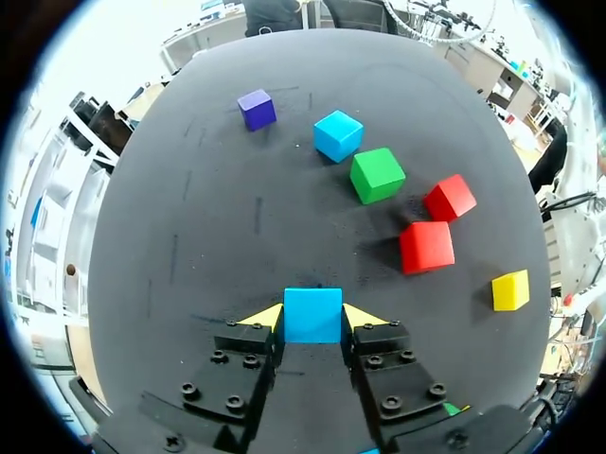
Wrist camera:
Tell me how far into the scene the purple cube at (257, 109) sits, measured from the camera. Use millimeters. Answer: ~165 mm.
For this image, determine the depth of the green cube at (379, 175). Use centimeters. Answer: ~13.0 cm.
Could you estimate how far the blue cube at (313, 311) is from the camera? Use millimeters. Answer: ~99 mm.
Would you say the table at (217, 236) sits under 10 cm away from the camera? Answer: No.
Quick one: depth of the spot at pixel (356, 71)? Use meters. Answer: ~0.224 m.
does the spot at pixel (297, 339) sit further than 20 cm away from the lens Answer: No.
